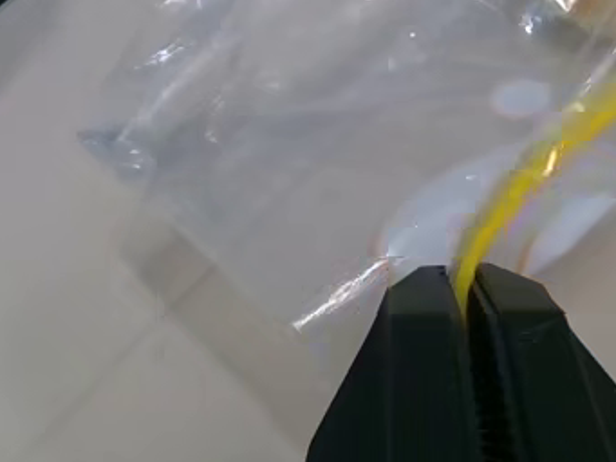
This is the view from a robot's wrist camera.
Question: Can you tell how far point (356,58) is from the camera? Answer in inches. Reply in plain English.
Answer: The estimated depth of point (356,58) from the camera is 9 inches.

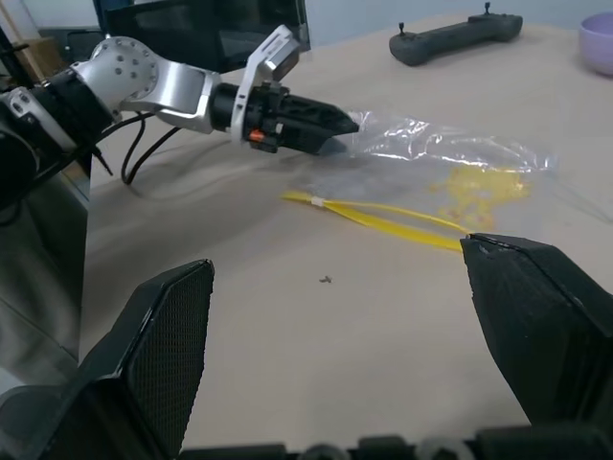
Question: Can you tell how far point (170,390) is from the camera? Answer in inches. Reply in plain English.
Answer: The estimated depth of point (170,390) from the camera is 3 inches.

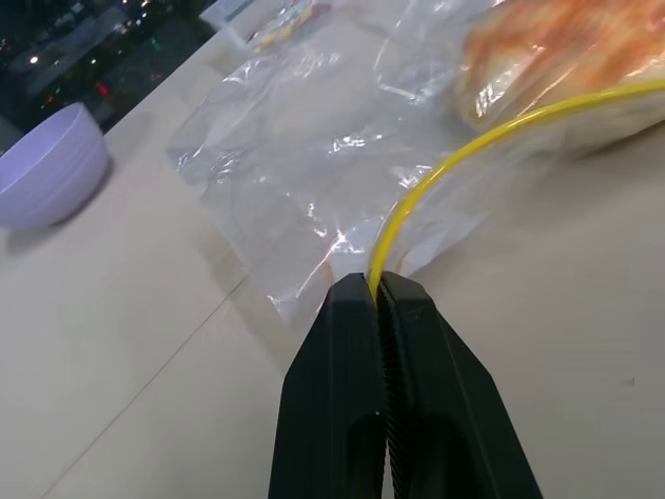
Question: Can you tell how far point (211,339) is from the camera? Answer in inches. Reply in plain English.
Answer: The estimated depth of point (211,339) from the camera is 7 inches.

